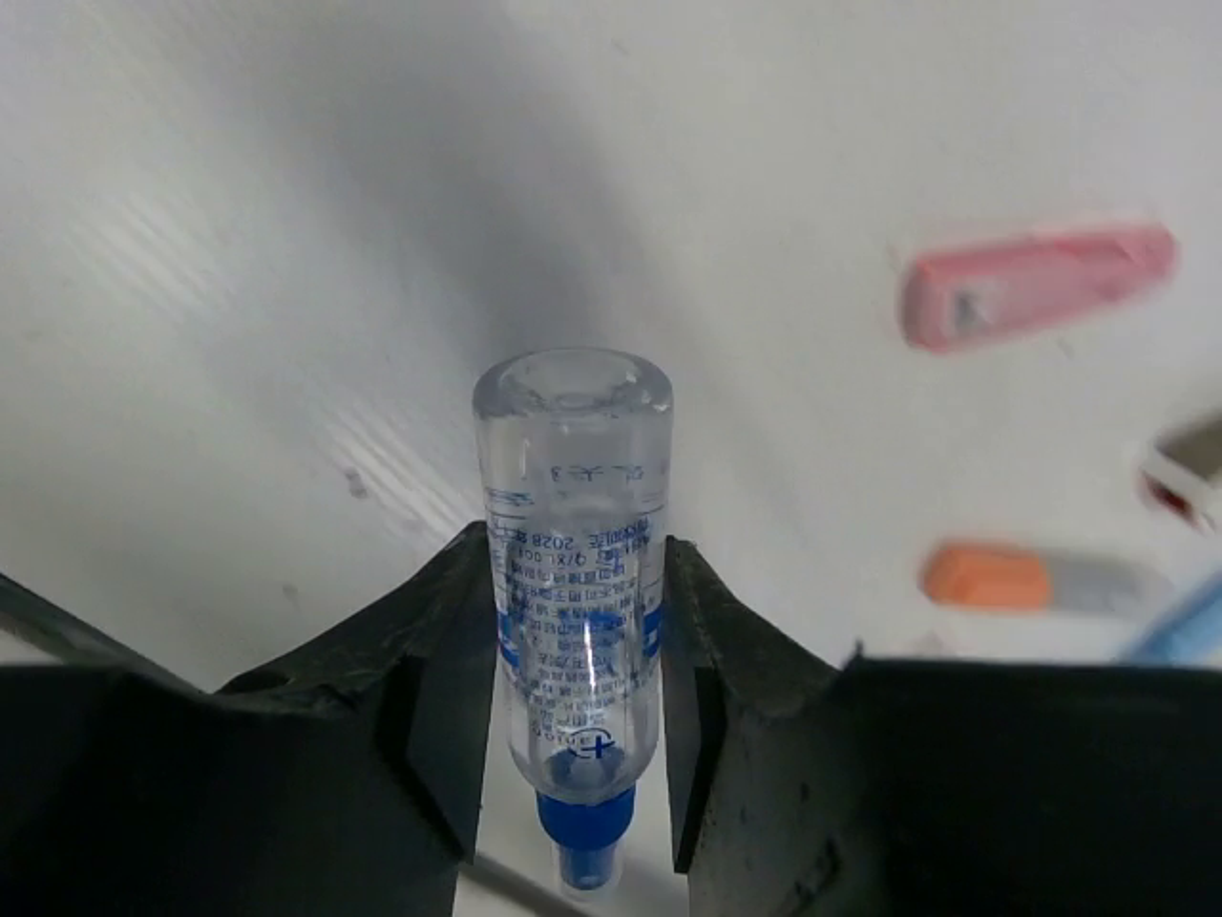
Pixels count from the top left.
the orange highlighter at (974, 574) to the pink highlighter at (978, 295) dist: 109 mm.
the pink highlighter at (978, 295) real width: 27 mm.
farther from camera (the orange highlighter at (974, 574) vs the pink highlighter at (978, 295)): The orange highlighter.
